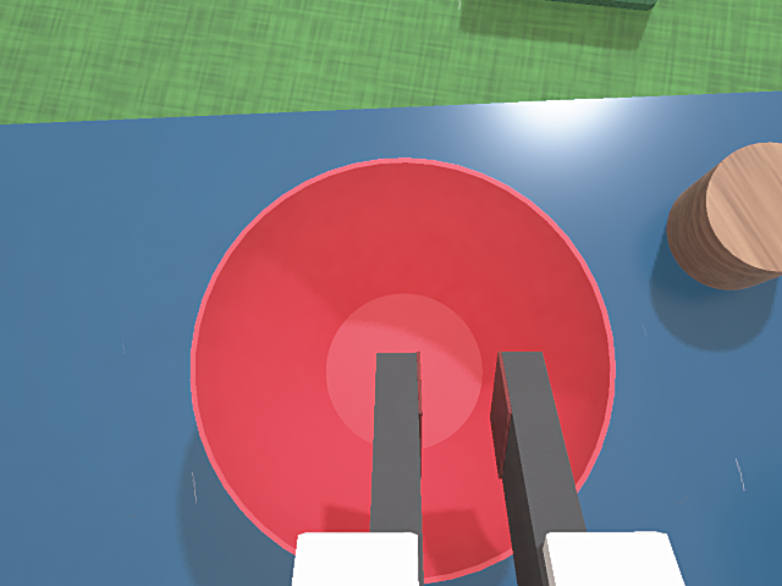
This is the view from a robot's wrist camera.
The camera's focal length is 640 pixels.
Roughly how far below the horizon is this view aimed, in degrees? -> 80
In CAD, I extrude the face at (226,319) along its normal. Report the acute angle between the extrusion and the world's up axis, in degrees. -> 73
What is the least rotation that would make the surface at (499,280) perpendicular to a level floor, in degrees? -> 31
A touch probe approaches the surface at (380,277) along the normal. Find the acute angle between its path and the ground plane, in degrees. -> 36
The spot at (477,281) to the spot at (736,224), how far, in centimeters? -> 8.0
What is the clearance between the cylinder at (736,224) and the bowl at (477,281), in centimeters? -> 5.3
